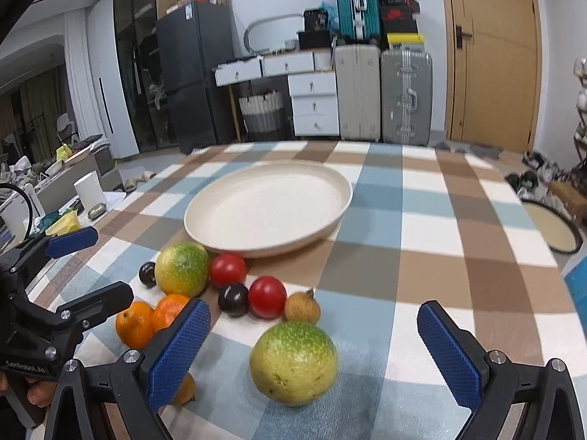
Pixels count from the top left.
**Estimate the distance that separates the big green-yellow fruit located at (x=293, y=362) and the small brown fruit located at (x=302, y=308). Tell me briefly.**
Close to 0.056 metres.

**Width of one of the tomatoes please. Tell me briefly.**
Best guess: 0.028 metres.

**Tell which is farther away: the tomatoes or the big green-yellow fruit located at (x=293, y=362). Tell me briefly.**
My answer is the tomatoes.

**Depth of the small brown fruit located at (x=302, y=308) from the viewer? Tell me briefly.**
Roughly 0.164 metres from the viewpoint.

